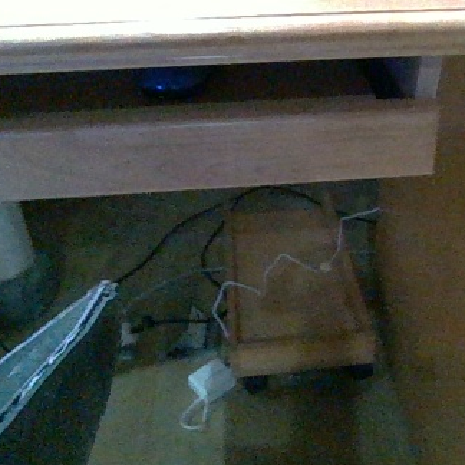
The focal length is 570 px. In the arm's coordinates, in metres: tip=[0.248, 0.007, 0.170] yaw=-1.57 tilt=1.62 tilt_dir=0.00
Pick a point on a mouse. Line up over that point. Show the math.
Mouse: at (172, 83)
Spot straight below the gripper: (347, 396)
Error right in the picture ≈ -0.089 m
Error up in the picture ≈ 0.257 m
Picture right, in the arm's axes = (cos(yaw), sin(yaw)) = (cos(-1.57), sin(-1.57)) = (0.001, -1.000)
Picture up, in the arm's axes = (-sin(yaw), cos(yaw)) = (1.000, 0.001)
Move = error right × picture right + error up × picture up = -0.089 × (0.001, -1.000) + 0.257 × (1.000, 0.001) = (0.257, 0.089) m
New position = tip + move = (0.248, 0.007) + (0.257, 0.089) = (0.505, 0.096) m
Length of the move = √(0.257² + 0.089²) = 0.272 m
Lined up before the move (within 0.02 m)? 0.272 ≥ 0.02, so no
